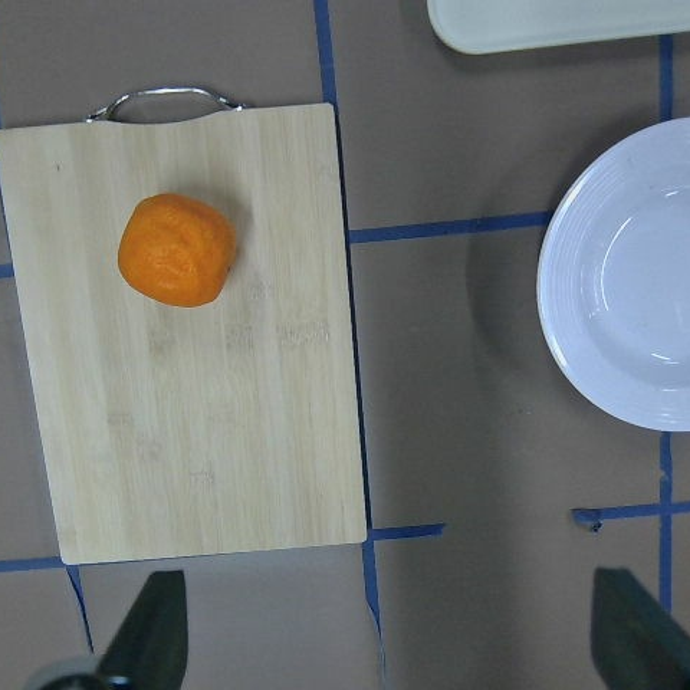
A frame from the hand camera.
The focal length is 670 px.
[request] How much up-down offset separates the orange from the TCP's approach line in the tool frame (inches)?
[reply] 3.4 inches up
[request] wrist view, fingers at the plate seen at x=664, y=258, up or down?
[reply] up
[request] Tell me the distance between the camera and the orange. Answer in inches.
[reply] about 16.3 inches
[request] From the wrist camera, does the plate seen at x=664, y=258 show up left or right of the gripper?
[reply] right
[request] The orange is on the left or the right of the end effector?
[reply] left
